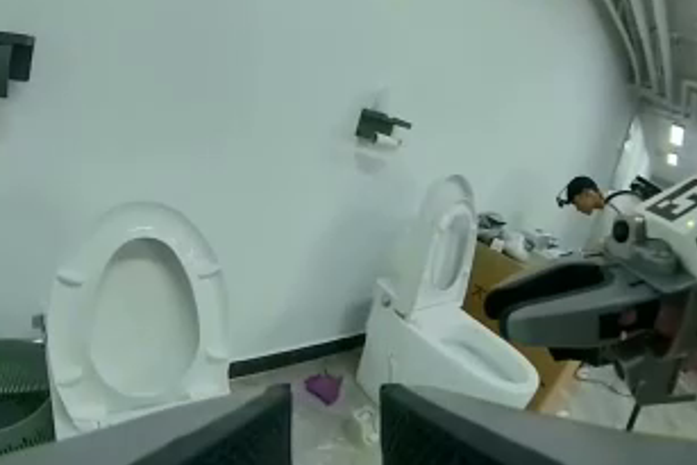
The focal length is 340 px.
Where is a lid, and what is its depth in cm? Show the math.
Pixel: (434, 261)
Edges: (426, 307), (450, 175)
Size in the image = sqrt((450 - 426)^2 + (307 - 175)^2) = 134 px
Real size: about 52.7 cm
Distance from the camera = focal length * real size / size in the image = 340 * 52.7 / 134 = 133.7 cm
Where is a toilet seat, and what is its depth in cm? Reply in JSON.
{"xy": [137, 302], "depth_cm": 62.6}
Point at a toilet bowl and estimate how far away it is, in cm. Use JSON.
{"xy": [423, 341], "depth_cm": 119.4}
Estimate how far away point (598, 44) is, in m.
2.37
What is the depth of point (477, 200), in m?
1.91
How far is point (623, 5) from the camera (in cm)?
206.9
